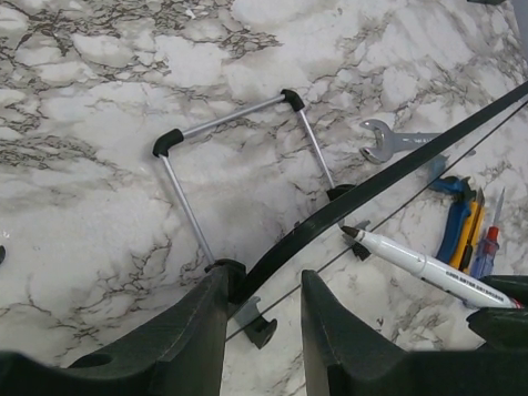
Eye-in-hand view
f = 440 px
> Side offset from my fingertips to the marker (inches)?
right: 2.3 in
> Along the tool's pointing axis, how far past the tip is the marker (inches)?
0.5 in
